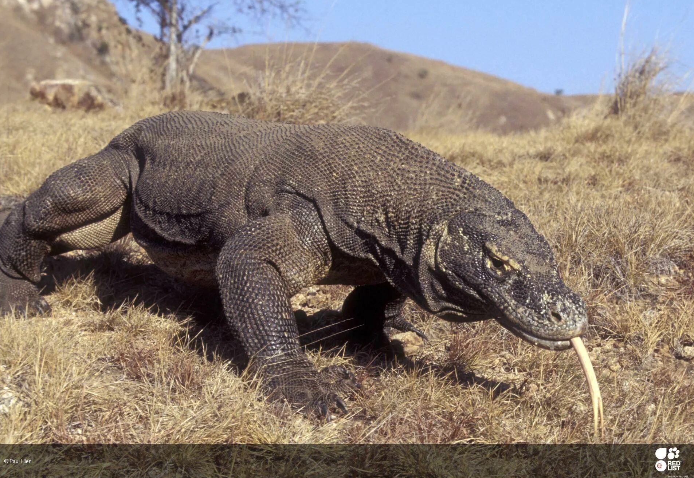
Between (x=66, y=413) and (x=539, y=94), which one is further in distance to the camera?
(x=539, y=94)

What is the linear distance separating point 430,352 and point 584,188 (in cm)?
272

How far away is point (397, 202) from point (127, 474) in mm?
1399

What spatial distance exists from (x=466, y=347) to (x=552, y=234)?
1.30m

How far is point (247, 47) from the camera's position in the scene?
41.7 meters

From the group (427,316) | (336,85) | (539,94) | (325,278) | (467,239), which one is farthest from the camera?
(539,94)

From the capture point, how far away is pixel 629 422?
101 inches

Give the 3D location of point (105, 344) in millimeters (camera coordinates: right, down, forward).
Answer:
(-1149, 502, 3107)

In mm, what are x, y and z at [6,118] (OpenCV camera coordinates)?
(-3895, -1385, 7488)

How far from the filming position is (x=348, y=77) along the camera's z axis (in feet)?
24.4

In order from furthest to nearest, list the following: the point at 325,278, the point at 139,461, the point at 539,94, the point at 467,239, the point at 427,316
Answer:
the point at 539,94, the point at 427,316, the point at 325,278, the point at 467,239, the point at 139,461

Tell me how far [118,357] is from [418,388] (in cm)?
136

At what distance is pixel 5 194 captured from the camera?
5.29 metres

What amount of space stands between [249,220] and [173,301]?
1320 mm

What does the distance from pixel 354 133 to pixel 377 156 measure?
0.23 metres

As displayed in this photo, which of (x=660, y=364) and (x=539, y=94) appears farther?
(x=539, y=94)

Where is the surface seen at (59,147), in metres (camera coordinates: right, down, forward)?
(-2.63, -0.83, 6.00)

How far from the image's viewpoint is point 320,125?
10.4 ft

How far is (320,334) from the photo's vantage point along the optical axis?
3.61 meters

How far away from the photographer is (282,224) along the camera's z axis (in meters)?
2.71

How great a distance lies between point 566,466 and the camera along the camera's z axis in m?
2.30

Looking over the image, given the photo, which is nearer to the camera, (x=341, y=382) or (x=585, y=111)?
(x=341, y=382)

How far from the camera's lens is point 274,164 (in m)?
2.93
